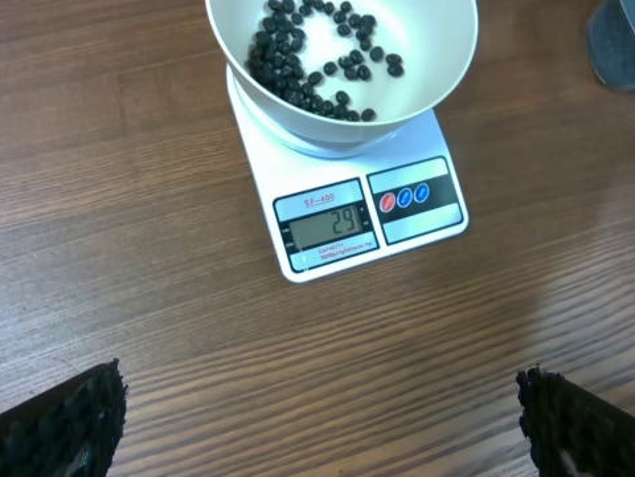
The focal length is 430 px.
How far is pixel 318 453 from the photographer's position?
29.9 centimetres

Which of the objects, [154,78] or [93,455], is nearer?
[93,455]

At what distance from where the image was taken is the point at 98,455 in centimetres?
8.7

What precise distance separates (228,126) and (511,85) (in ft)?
0.84

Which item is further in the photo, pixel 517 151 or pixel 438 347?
pixel 517 151

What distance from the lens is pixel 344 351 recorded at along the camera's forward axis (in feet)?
1.03

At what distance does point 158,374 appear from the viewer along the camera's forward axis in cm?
29.4

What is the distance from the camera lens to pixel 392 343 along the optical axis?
32.1 centimetres

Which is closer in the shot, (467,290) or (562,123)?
(467,290)

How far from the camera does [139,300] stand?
302mm

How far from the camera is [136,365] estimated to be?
0.29 m

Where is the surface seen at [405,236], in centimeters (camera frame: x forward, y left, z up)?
(32.2, -6.6, 0.2)

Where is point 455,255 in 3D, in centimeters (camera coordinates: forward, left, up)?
(34.2, -11.2, -1.3)

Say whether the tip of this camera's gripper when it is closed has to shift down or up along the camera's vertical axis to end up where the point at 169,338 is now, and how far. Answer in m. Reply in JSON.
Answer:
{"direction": "down", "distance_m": 0.035}

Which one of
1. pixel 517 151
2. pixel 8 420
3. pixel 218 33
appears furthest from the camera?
pixel 517 151

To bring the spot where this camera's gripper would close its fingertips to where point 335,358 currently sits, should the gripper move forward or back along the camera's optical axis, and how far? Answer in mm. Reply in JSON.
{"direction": "forward", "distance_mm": 218}

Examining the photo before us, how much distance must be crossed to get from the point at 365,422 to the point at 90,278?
21.8 centimetres

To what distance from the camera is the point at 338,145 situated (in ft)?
0.94

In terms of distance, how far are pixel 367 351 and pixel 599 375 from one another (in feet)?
0.65

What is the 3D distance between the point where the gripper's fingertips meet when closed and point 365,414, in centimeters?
23.5

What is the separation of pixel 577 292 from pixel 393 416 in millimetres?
189

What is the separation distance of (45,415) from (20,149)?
306mm

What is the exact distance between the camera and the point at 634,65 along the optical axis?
36.2 centimetres

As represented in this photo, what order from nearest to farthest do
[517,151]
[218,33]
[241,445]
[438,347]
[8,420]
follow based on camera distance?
[8,420]
[218,33]
[241,445]
[438,347]
[517,151]

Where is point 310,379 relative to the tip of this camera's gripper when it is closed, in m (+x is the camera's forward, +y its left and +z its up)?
(0.212, 0.008, -0.067)

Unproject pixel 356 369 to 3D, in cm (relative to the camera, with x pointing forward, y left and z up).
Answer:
(31.4, -2.9, -9.6)

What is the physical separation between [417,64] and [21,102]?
291mm
